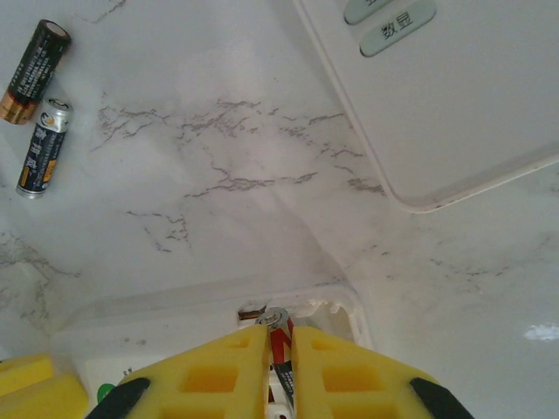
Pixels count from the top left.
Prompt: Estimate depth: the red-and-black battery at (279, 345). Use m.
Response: 0.095 meters.

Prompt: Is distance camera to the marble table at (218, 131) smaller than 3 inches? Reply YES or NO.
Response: NO.

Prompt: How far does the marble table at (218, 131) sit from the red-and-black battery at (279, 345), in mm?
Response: 67 millimeters.

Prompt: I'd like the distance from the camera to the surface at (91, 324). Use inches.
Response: 5.4 inches.

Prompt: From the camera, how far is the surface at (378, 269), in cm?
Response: 9.8 centimeters.

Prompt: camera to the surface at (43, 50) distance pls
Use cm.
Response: 12.3 centimeters.

